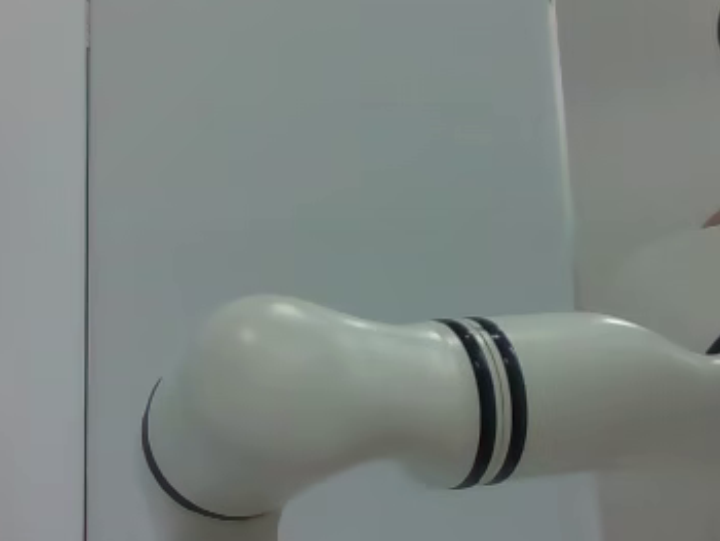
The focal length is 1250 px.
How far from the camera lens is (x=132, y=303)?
3.311 feet

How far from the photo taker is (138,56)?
1.068 m

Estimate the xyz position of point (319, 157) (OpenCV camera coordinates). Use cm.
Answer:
(-3.3, -9.2, 101.9)

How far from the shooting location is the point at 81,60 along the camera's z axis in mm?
1063

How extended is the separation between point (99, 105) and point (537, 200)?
37.7 centimetres

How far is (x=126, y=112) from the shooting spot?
1.056 m

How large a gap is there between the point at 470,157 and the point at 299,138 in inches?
5.54

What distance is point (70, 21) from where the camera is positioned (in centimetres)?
105.5

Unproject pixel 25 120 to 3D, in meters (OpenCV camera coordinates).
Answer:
(-0.255, -0.115, 0.959)

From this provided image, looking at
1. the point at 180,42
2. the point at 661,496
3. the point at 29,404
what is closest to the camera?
the point at 29,404

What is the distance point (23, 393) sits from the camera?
90.1 centimetres

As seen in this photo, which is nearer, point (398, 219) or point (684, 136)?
point (398, 219)

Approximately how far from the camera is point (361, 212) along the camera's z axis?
1.000 meters

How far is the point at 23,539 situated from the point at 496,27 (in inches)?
21.28

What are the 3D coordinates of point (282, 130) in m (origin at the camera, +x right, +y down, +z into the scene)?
(-0.063, -0.115, 1.030)

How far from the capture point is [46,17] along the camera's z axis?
1.011 metres

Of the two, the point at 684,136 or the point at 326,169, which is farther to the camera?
the point at 684,136

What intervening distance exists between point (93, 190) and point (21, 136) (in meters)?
0.104

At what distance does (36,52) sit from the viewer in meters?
0.988

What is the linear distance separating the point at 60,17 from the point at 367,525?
1.583 feet

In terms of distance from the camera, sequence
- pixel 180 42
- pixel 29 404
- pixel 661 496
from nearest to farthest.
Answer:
1. pixel 29 404
2. pixel 180 42
3. pixel 661 496

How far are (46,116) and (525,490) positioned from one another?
1.545 feet

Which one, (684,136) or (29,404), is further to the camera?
(684,136)
